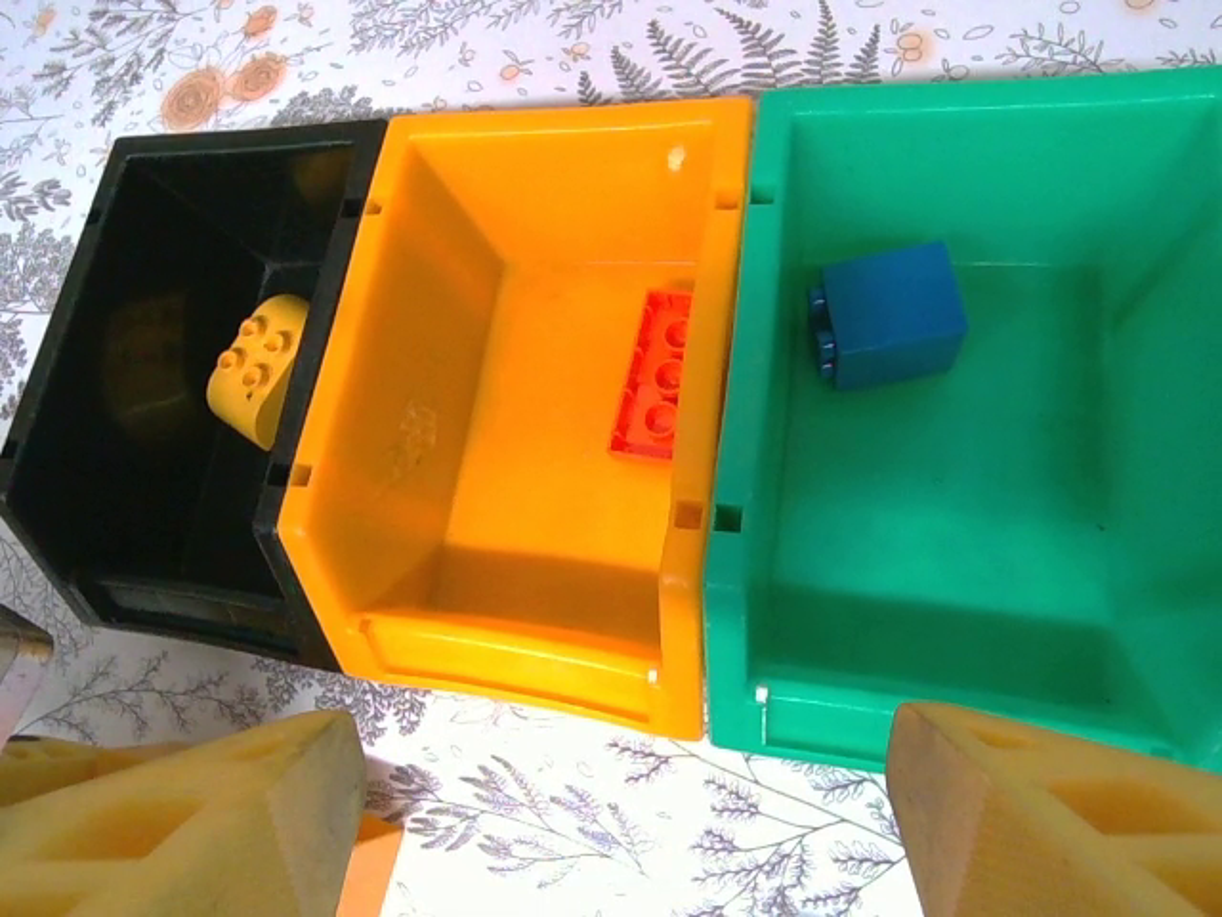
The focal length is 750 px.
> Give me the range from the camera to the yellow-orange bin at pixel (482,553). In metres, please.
About 0.274 m.
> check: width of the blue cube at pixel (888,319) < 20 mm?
No.
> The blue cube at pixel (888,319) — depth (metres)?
About 0.227 m.
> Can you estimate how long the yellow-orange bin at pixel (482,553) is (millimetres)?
About 180 mm.
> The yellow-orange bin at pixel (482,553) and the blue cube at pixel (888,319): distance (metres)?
About 0.160 m.
